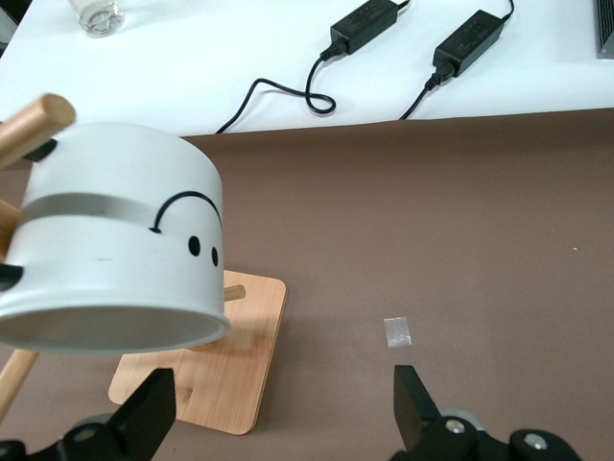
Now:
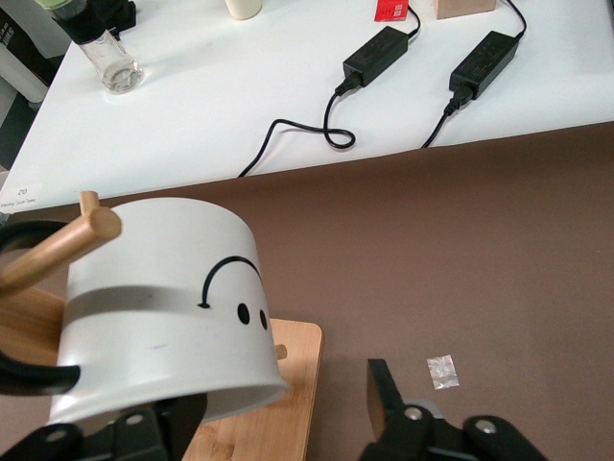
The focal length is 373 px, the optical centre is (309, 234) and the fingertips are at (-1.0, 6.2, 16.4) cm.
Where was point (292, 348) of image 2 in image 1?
[255, 301]
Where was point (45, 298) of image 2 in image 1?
[4, 208]
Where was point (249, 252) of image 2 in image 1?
[212, 191]
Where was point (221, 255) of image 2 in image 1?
[181, 188]
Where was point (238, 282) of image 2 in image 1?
[194, 216]
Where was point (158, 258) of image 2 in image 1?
[117, 179]
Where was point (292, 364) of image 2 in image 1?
[254, 316]
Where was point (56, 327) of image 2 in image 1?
[9, 233]
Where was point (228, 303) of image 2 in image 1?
[181, 233]
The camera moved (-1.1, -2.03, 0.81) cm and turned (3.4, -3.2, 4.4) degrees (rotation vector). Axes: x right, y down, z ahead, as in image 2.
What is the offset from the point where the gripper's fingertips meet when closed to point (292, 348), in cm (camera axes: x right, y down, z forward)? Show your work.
In image 1: (255, 301)
Lens distortion: small
Without the rotation = (255, 301) rotated by (-3.4, 3.2, -4.4) degrees = (282, 327)
Shift in y = 327 - 348 = -21 px
Pixels from centre = 327 - 234 = 93 px
Depth = (focal length * move down - pixels from centre * move ahead) / shift = (373 * (-2.03) - 93 * 0.81) / (-21) = (-757.19 - 75.33) / (-21) = -832.52 / (-21) = 39.6 cm
Right of the camera = (x - centre x) * depth / focal length = (292 - 309) * 39.6 / 373 = -1.8 cm
Down from the camera = (y - centre y) * depth / focal length = (348 - 234) * 39.6 / 373 = 12.1 cm
From the fingertips = (right, down, depth) - fingertips = (-1.8, 12.1, 39.6) - (-1.0, 6.2, 16.4) = (-0.8, 5.9, 23.2) cm
Would closing now pinch that exact spot? no
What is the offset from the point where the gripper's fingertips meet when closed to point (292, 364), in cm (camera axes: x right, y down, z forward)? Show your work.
In image 1: (254, 316)
Lens distortion: small
Without the rotation = (254, 316) rotated by (-3.4, 3.2, -4.4) degrees = (282, 342)
Shift in y = 342 - 364 = -22 px
Pixels from centre = 342 - 234 = 108 px
Depth = (focal length * move down - pixels from centre * move ahead) / shift = (373 * (-2.03) - 108 * 0.81) / (-22) = (-757.19 - 87.48) / (-22) = -844.67 / (-22) = 38.4 cm
Right of the camera = (x - centre x) * depth / focal length = (292 - 309) * 38.4 / 373 = -1.8 cm
Down from the camera = (y - centre y) * depth / focal length = (364 - 234) * 38.4 / 373 = 13.4 cm
From the fingertips = (right, down, depth) - fingertips = (-1.8, 13.4, 38.4) - (-1.0, 6.2, 16.4) = (-0.8, 7.2, 22.0) cm
Would closing now pinch that exact spot? no
